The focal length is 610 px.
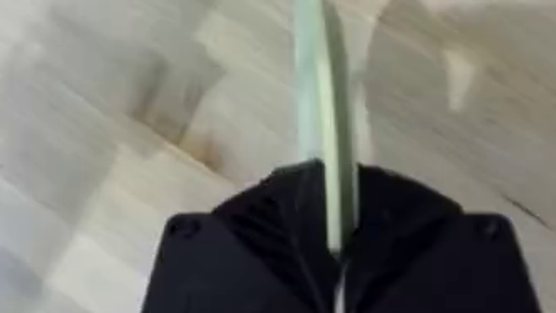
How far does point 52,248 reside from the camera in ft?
1.48

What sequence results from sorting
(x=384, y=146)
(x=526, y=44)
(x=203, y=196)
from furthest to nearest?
(x=203, y=196), (x=384, y=146), (x=526, y=44)

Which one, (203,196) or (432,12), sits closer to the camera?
(432,12)

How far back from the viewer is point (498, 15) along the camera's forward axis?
352 millimetres

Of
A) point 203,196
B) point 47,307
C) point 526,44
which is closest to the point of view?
point 526,44

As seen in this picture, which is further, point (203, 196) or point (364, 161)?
point (203, 196)

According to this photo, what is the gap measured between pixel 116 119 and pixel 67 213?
77mm

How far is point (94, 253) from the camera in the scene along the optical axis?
44.3cm

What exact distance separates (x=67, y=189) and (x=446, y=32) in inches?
10.93

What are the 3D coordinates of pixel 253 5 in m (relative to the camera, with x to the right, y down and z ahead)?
(-0.015, -0.096, 0.391)

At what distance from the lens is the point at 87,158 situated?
1.427 feet

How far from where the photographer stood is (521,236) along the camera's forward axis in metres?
0.36

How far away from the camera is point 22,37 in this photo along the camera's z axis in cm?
43.7

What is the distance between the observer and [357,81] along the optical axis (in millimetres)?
379

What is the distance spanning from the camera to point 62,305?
0.46 m

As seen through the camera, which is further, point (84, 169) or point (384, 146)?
point (84, 169)

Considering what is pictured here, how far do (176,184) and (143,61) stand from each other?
0.281 ft

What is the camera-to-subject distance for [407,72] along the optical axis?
1.215ft

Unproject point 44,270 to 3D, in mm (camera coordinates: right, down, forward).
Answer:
(-164, 80, 455)

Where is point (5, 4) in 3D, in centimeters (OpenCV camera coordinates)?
(-18.7, -10.6, 43.7)

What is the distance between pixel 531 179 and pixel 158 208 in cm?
24.3

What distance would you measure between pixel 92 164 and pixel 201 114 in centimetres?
8.7

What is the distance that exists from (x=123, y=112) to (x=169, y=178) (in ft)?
0.18
